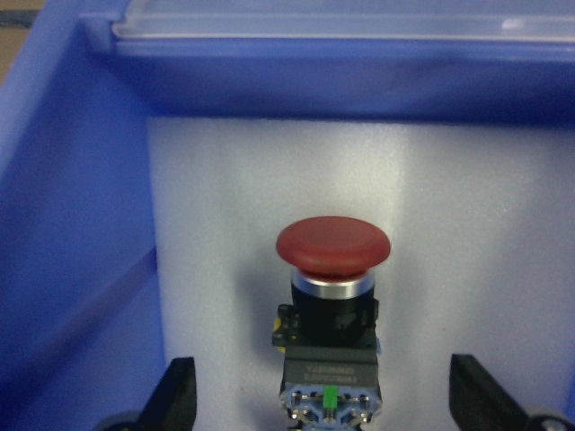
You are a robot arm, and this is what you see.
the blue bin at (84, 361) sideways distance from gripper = Left 0.07 m
